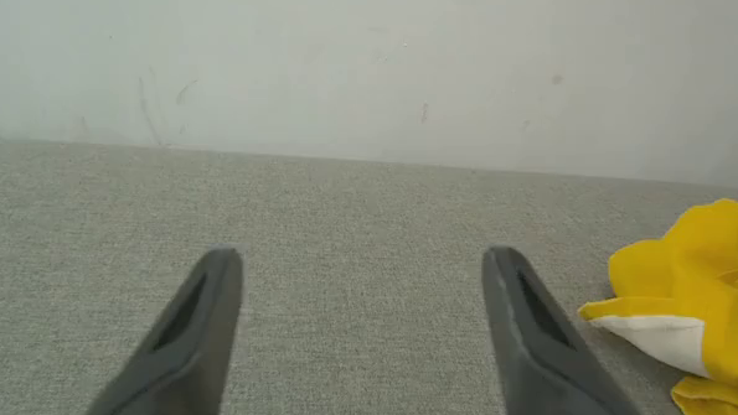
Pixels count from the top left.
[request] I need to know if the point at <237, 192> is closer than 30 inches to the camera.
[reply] Yes.
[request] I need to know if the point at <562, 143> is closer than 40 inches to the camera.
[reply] Yes.
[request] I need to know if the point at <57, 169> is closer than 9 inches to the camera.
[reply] No.
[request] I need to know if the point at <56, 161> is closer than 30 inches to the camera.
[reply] Yes.
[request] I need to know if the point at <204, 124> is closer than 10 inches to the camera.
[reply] No.
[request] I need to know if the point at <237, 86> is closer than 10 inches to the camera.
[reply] No.
